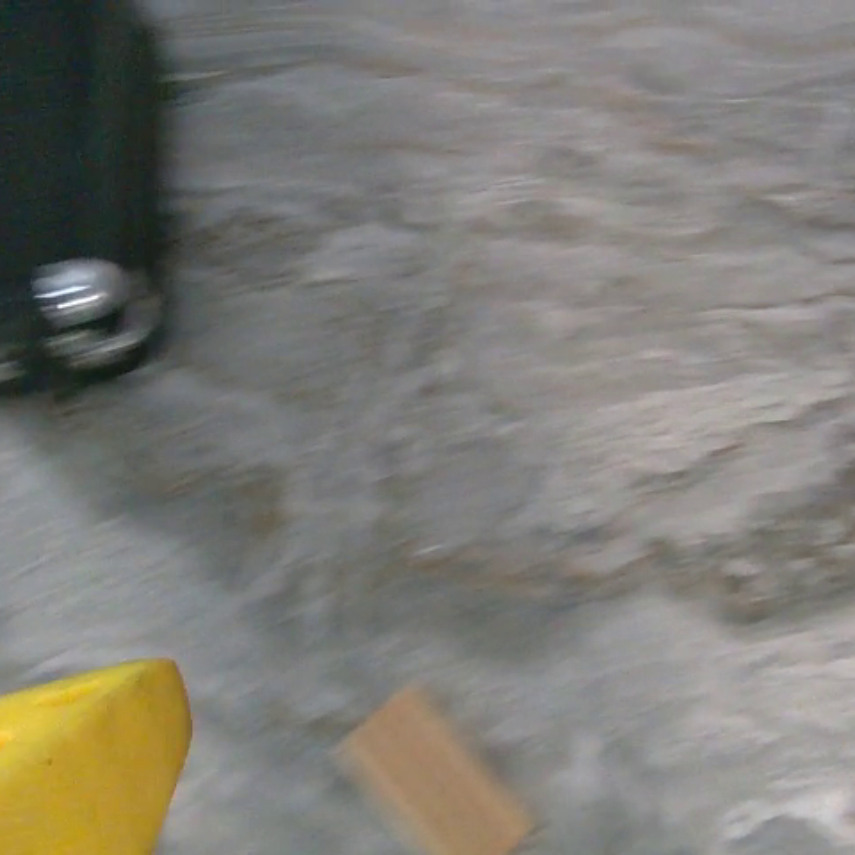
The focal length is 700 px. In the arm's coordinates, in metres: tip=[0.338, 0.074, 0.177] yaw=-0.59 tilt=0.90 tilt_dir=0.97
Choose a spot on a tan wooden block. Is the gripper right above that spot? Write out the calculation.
Tan wooden block: at (428, 773)
Spot straight below the gripper: (523, 737)
Error right in the picture ≈ -0.031 m
Error up in the picture ≈ -0.011 m
Picture right, in the arm's axes = (cos(yaw), sin(yaw)) = (cos(-0.59), sin(-0.59)) = (0.831, -0.556)
Picture up, in the arm's axes = (-sin(yaw), cos(yaw)) = (0.556, 0.831)
Move = error right * picture right + error up * picture up = -0.031 * (0.831, -0.556) + (-0.011) * (0.556, 0.831) = (-0.032, 0.008) m
New position = tip + move = (0.338, 0.074) + (-0.032, 0.008) = (0.306, 0.082) m
Distance to move = sqrt((-0.032)^2 + 0.008^2) = 0.033 m
Lined up (within 0.02 m)? 0.033 >= 0.02, so no
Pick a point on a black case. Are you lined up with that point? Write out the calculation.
Black case: at (47, 180)
Spot straight below the gripper: (523, 737)
Error right in the picture ≈ -0.169 m
Error up in the picture ≈ 0.180 m
Picture right, in the arm's axes = (cos(yaw), sin(yaw)) = (cos(-0.59), sin(-0.59)) = (0.831, -0.556)
Picture up, in the arm's axes = (-sin(yaw), cos(yaw)) = (0.556, 0.831)
Move = error right * picture right + error up * picture up = -0.169 * (0.831, -0.556) + 0.180 * (0.556, 0.831) = (-0.040, 0.244) m
New position = tip + move = (0.338, 0.074) + (-0.040, 0.244) = (0.298, 0.318) m
Distance to move = sqrt((-0.040)^2 + 0.244^2) = 0.247 m
Lined up (within 0.02 m)? 0.247 >= 0.02, so no
